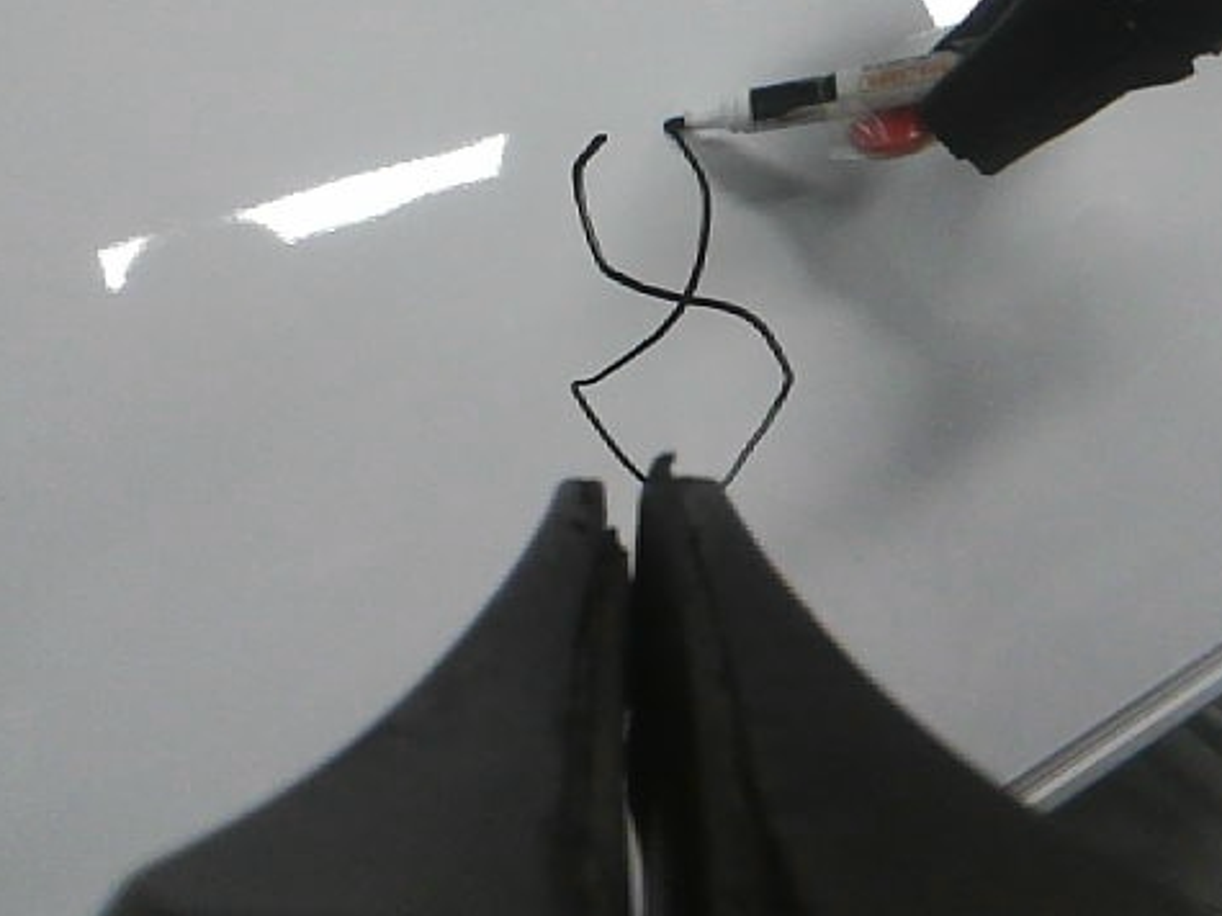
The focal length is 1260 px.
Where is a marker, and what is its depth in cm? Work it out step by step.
Position in the image: (852, 93)
Opposite edges: (667, 130), (942, 75)
Apparent span = sqrt((942 - 667)^2 + (130 - 75)^2) = 280 px
True span: about 9.1 cm
Distance from the camera = focal length * true span / apparent span = 1260 * 9.1 / 280 = 41.0 cm
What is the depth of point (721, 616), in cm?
9.3
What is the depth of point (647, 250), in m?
0.415
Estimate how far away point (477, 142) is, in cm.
39.3
